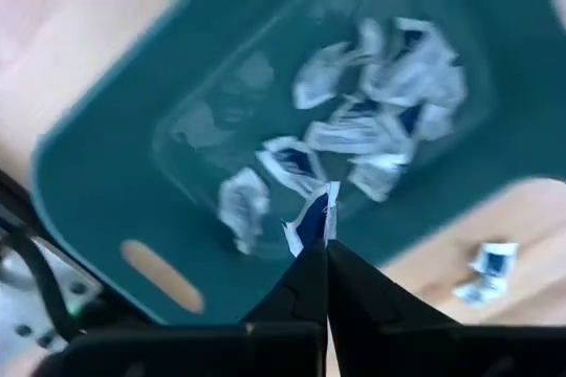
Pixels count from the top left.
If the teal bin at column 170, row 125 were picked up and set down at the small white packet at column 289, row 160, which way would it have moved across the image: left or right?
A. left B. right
B
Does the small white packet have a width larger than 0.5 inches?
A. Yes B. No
A
